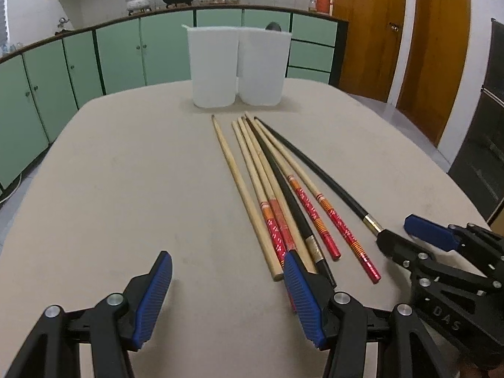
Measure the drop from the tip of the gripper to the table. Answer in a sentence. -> I'd estimate 17 millimeters.
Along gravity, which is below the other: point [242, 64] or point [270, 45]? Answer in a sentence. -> It's point [242, 64].
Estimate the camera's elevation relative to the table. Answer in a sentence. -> It's 133 millimeters up.
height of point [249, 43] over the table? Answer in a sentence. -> It's 101 millimeters up.
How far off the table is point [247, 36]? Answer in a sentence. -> Its height is 111 millimeters.
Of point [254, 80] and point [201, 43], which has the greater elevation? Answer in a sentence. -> Point [201, 43] is higher.
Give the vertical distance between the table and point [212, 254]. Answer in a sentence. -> It's 0 millimeters up.
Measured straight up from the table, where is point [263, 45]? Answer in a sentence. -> It's 98 millimeters up.
